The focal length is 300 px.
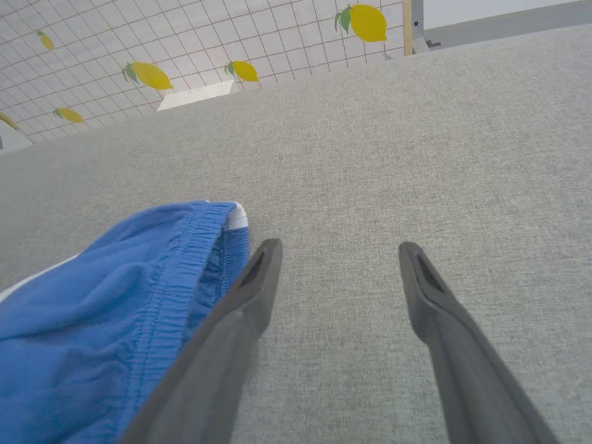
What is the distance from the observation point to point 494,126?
0.20m

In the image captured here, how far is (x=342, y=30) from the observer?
0.70m

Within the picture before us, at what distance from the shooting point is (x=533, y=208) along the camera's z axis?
0.505 feet

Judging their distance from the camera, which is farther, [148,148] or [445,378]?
[148,148]

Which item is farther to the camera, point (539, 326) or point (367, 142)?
point (367, 142)

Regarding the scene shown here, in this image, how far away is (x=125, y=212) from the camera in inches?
10.26

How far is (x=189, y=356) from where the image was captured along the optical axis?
0.07 metres

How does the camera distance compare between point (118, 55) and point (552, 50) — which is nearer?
point (552, 50)

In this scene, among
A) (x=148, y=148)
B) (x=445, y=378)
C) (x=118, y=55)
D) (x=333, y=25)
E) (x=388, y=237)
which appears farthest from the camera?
(x=118, y=55)

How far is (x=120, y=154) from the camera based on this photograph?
32.7cm

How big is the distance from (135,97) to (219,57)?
0.981ft

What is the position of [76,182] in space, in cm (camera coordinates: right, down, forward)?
(-21.4, -3.9, 31.9)

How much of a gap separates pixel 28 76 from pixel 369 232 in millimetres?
1135

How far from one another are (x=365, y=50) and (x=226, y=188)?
0.67m

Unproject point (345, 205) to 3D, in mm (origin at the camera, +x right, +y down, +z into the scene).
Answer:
(33, -11, 195)

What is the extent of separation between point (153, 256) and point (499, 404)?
15.0 centimetres

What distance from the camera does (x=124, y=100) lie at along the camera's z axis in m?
0.93

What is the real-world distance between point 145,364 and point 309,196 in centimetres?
13.1

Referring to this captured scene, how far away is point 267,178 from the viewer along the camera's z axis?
233 mm

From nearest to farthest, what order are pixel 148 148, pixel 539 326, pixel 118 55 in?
pixel 539 326 → pixel 148 148 → pixel 118 55

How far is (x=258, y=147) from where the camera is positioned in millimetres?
262

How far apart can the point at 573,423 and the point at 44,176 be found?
1.545 feet

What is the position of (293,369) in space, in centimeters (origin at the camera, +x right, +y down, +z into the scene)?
(-0.1, 7.2, 15.0)
